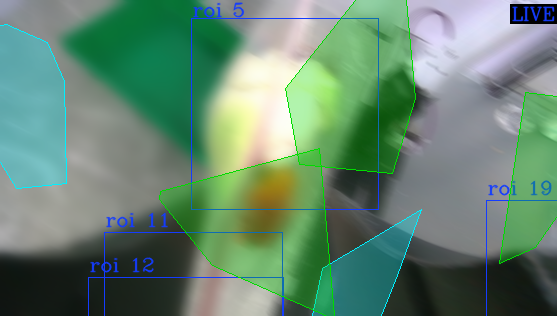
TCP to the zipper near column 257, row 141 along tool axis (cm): 5
